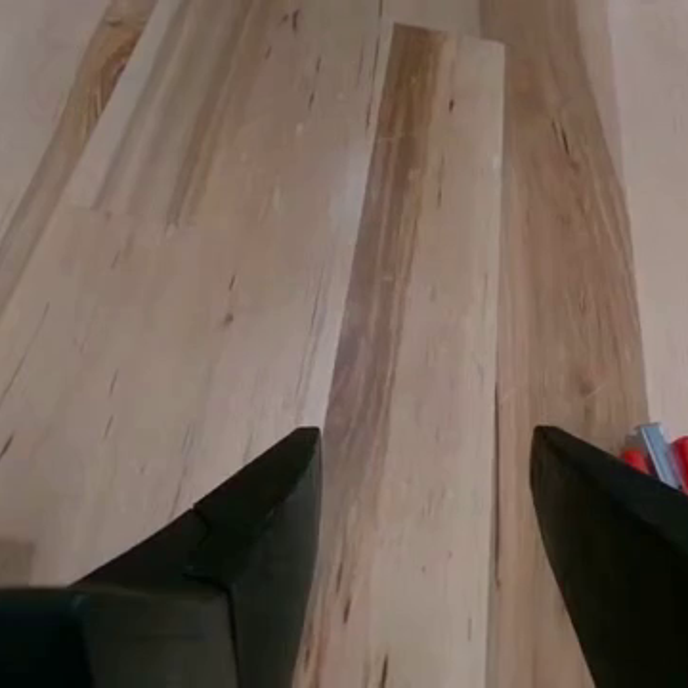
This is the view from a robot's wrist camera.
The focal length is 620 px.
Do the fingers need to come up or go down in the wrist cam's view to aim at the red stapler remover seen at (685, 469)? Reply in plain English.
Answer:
Down, in the camera frame.
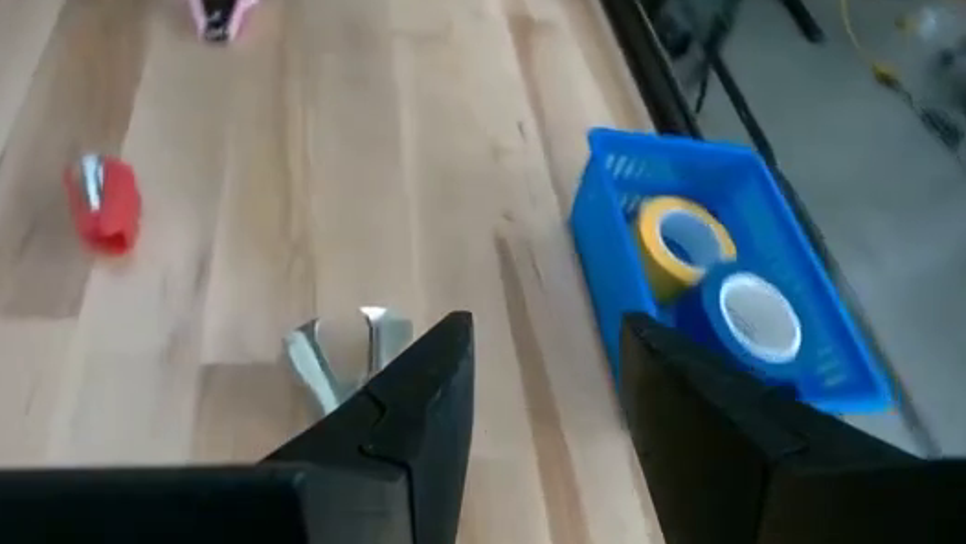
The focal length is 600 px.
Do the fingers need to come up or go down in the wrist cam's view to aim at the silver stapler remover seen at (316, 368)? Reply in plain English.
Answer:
Down, in the camera frame.
